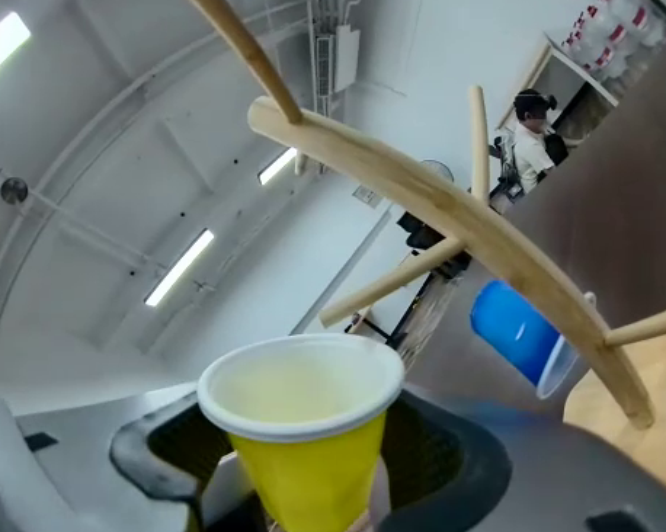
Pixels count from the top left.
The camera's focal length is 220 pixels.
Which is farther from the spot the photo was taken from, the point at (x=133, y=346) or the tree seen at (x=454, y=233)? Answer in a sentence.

As for the point at (x=133, y=346) and the tree seen at (x=454, y=233), the farther away is the point at (x=133, y=346).

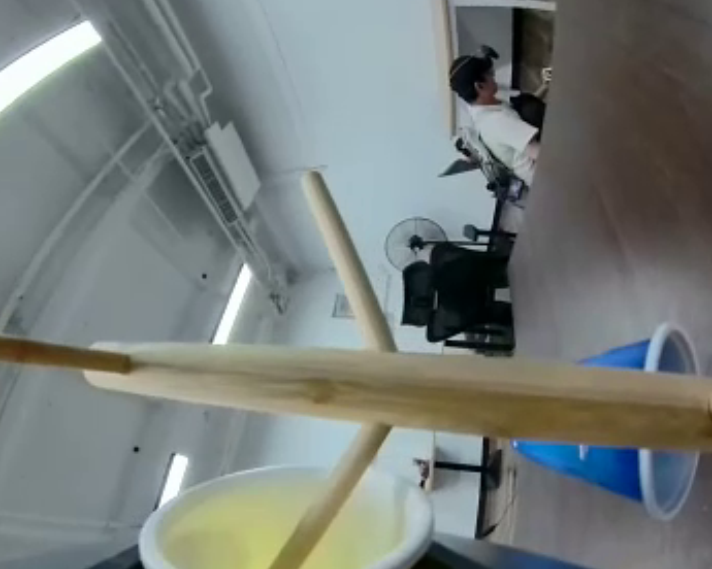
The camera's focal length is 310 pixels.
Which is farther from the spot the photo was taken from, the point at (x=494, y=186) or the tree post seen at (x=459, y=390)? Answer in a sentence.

As for the point at (x=494, y=186) and the tree post seen at (x=459, y=390), the farther away is the point at (x=494, y=186).

